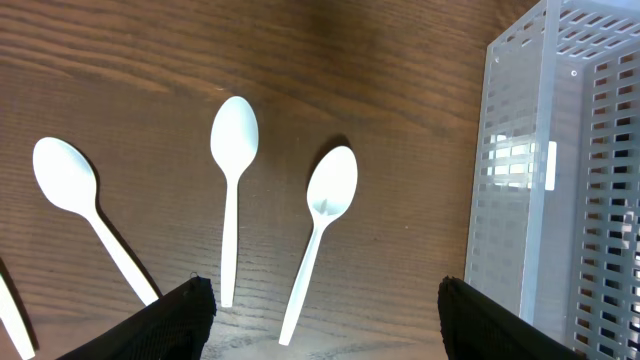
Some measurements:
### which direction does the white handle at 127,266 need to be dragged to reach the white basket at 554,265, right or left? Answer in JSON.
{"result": "right"}

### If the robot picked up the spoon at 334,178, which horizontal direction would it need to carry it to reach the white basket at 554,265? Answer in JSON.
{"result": "right"}

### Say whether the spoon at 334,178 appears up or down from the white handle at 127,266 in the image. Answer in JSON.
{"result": "up"}

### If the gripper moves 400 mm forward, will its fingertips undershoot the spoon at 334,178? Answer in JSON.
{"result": false}

